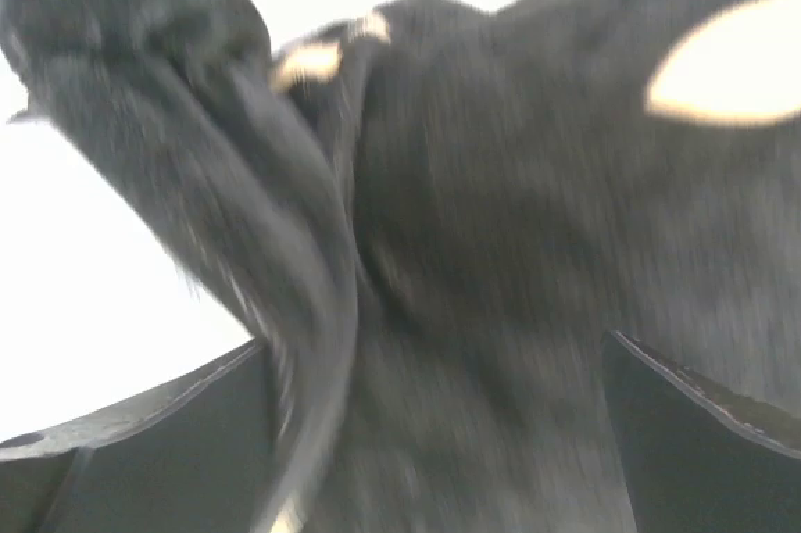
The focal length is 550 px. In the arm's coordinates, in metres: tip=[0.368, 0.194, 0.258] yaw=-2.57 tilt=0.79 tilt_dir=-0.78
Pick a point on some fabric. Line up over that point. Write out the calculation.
Fabric: at (640, 150)
Where the gripper would land: (476, 306)
Offset right in the image ≈ 0.059 m
Offset up in the image ≈ 0.059 m
Image right, in the arm's axes = (cos(yaw), sin(yaw)) = (cos(-2.57), sin(-2.57)) = (-0.841, -0.541)
Image up, in the arm's axes = (-sin(yaw), cos(yaw)) = (0.541, -0.841)
Move = offset right × image right + offset up × image up = 0.059 × (-0.841, -0.541) + 0.059 × (0.541, -0.841) = (-0.018, -0.082) m
Goal = tip + move = (0.368, 0.194) + (-0.018, -0.082) = (0.350, 0.112) m
Distance to move = √((-0.018)² + (-0.082)²) = 0.084 m
Already lined up (within 0.02 m)? 0.084 ≥ 0.02, so no
